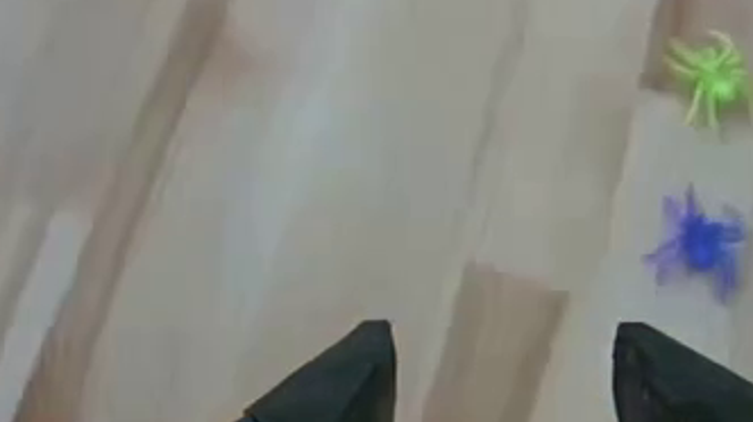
> If the camera rolled a full turn around its lens axis, which side of the image would the yellow-green spider seen at (708, 69) be on, right or left?
right
> With the picture turned half a revolution, where would the small purple spider seen at (704, 239) lie relative to the gripper, left or right?
left
> If the gripper ignored the item closer to the image's bottom edge, which of the small purple spider seen at (704, 239) or the yellow-green spider seen at (708, 69) would it pick?
the yellow-green spider
> Assuming x increases rightward, does the small purple spider seen at (704, 239) have a larger x-coordinate than the image's centre pixel?
yes
